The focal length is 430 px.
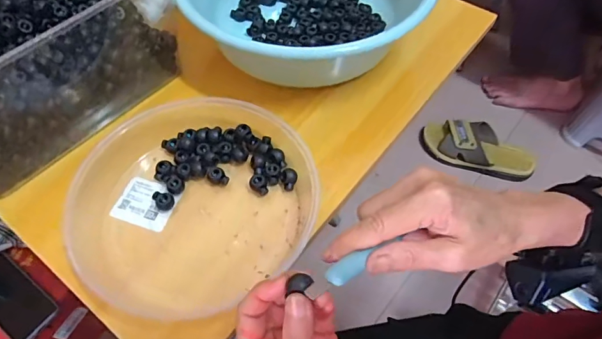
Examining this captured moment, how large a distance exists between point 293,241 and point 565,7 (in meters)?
0.905

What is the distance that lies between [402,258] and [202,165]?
0.244 meters

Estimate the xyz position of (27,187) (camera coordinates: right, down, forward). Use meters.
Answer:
(-0.284, 0.019, 0.445)

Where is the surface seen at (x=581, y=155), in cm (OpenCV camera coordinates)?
(70.9, -3.6, 111.3)

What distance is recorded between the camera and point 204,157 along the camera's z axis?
453 mm

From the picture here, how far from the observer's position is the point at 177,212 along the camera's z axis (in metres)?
0.434

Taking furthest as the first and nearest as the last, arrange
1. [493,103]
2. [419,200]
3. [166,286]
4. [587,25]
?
[493,103], [587,25], [166,286], [419,200]

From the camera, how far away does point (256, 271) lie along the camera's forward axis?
15.60 inches

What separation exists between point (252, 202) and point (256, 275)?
0.252 ft

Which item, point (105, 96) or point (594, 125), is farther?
point (594, 125)

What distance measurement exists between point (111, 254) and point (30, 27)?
27.5 cm

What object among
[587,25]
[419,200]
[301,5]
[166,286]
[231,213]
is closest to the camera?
[419,200]

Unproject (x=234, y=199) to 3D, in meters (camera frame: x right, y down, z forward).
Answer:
(-0.068, 0.031, 0.441)

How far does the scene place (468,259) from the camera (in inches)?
10.73

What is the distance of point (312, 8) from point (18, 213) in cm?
43.3

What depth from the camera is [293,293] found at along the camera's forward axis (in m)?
0.259

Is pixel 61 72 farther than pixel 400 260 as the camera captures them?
Yes

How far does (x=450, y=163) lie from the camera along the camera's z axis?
1.076m

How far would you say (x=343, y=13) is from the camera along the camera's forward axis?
0.587m

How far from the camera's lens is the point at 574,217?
305mm

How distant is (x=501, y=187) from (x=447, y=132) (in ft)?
0.609

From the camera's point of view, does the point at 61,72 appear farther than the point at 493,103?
No

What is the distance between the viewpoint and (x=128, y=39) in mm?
511
